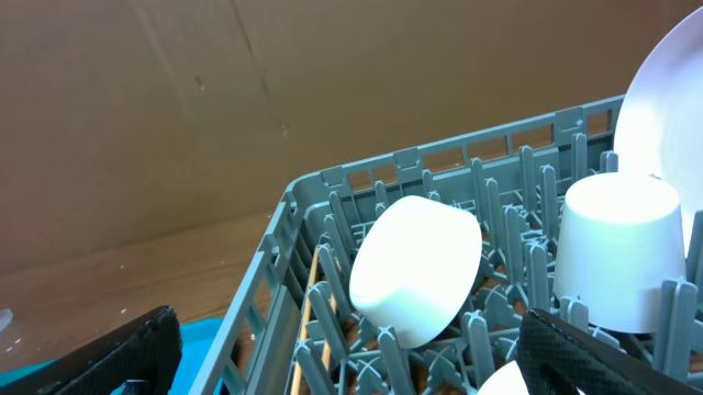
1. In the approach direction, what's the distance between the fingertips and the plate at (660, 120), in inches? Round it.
~9 inches
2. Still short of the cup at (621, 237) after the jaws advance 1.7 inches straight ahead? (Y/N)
Y
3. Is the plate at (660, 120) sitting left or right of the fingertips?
right
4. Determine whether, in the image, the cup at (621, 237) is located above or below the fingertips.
above
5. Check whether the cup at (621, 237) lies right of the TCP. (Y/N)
Y
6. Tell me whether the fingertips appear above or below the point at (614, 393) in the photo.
above
